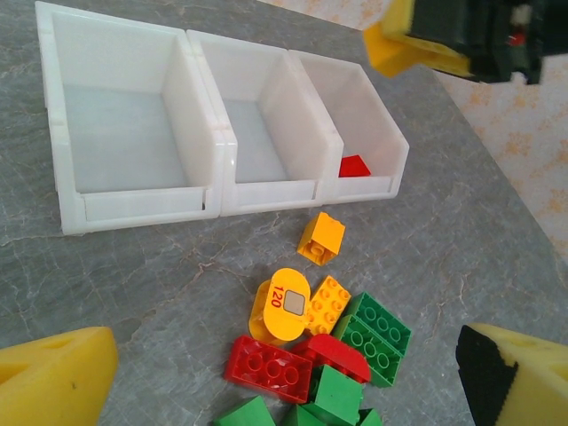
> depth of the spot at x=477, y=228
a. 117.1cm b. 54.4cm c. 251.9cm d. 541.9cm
b
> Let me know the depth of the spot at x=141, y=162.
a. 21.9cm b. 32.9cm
b
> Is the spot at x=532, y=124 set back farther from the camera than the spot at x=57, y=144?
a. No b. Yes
b
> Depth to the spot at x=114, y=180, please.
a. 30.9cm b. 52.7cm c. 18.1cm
a
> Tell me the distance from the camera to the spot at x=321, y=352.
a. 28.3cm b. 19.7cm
a
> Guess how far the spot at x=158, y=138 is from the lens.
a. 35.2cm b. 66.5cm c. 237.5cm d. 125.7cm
a
